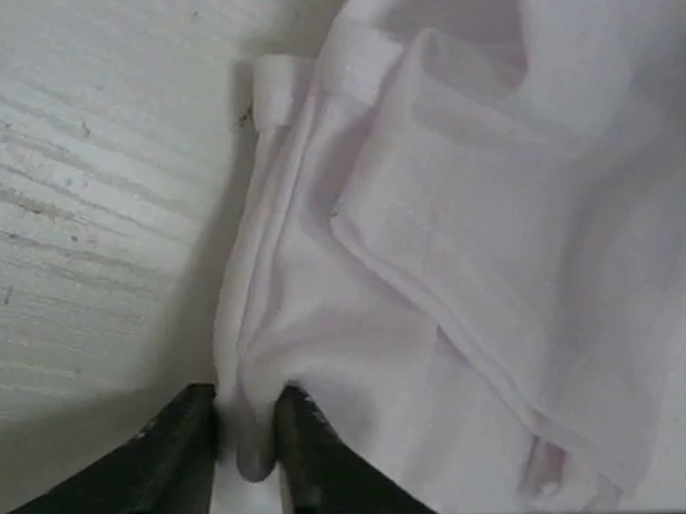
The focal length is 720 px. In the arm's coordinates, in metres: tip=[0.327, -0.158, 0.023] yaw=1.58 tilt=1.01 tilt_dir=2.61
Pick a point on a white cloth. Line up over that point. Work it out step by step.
White cloth: pixel (483, 183)
Where the gripper would land: (236, 401)
Offset right in the image ~ 0.071 m
Offset up in the image ~ 0.049 m
Image right, in the arm's axes = (cos(yaw), sin(yaw)) = (cos(1.58), sin(1.58)) = (-0.009, 1.000)
Image up, in the arm's axes = (-sin(yaw), cos(yaw)) = (-1.000, -0.009)
Move = offset right * image right + offset up * image up = 0.071 * (-0.009, 1.000) + 0.049 * (-1.000, -0.009) = (-0.050, 0.071) m
New position = tip + move = (0.327, -0.158) + (-0.050, 0.071) = (0.277, -0.087) m
Distance to move = sqrt((-0.050)**2 + 0.071**2) = 0.087 m
Lined up before moving (within 0.02 m)? 0.087 >= 0.02, so no
